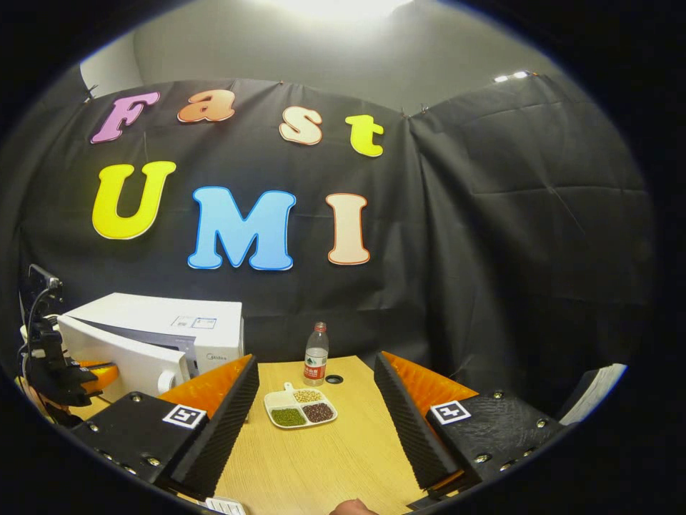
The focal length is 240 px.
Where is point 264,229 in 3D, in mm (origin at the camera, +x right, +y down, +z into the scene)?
(-259, -107, 716)

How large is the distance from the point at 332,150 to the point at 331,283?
0.60 m

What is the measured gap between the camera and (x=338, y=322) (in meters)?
0.81

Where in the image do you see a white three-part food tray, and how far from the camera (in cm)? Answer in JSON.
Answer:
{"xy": [300, 409], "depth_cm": 40.8}

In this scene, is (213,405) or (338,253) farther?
(338,253)

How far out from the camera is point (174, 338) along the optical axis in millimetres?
296

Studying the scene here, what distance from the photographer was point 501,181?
0.65 metres

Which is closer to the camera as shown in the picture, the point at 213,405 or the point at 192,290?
the point at 213,405

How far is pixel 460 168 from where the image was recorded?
2.646ft

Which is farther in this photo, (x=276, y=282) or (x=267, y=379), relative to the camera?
(x=276, y=282)

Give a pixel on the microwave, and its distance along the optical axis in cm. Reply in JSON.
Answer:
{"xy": [168, 325], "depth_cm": 33.5}

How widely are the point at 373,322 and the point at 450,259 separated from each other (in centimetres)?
41.8

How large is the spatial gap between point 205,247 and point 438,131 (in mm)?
1149

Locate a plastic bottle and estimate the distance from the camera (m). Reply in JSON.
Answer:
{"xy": [316, 355], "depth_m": 0.552}

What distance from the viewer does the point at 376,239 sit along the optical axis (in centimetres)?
89.1

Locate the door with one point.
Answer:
[122,361]

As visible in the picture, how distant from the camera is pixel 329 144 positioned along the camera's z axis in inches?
33.06

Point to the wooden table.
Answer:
(346, 458)

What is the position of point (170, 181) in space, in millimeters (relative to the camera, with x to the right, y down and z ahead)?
(-563, -297, 562)

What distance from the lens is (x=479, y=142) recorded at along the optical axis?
0.70 metres

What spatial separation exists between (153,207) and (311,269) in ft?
1.98

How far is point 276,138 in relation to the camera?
738 mm
